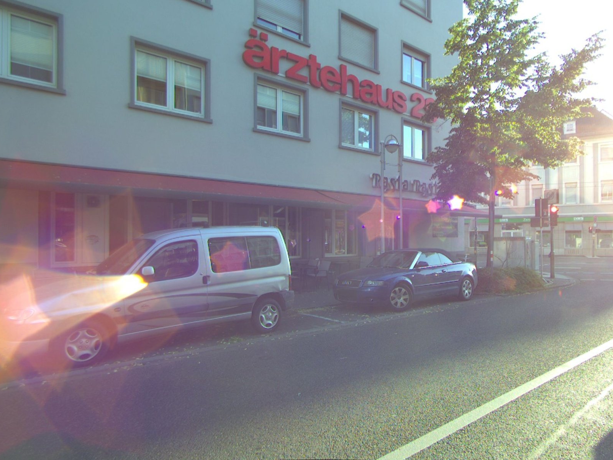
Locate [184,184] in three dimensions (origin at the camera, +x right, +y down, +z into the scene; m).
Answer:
(-2.83, -1.01, 8.89)

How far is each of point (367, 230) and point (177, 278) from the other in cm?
962

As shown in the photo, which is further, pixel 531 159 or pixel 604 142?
pixel 604 142

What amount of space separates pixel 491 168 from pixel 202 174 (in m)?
9.53

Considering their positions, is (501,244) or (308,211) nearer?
(308,211)

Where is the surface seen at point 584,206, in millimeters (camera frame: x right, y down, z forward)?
(27292, -2205, 35746)

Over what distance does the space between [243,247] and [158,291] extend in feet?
4.81

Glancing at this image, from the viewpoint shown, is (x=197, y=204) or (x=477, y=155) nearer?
(x=477, y=155)

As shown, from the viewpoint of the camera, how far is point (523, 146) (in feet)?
36.3

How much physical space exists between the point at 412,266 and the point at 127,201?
712 cm

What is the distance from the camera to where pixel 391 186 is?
48.6ft

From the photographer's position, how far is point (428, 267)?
8.93 m

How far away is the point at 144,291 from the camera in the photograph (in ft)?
17.0

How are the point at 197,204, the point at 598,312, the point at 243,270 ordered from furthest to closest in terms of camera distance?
the point at 197,204
the point at 598,312
the point at 243,270

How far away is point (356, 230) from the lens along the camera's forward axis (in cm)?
1406

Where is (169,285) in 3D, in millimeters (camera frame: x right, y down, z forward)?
(-1931, 753, 5423)

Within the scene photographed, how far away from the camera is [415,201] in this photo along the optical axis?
47.6 feet

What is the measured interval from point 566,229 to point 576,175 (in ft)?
22.9

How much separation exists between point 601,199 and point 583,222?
8.51 ft

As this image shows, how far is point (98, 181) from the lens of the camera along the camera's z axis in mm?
7363

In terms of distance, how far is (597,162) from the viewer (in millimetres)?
35282

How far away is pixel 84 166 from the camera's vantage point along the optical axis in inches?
341

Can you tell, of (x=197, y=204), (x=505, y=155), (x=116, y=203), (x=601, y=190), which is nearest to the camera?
(x=505, y=155)
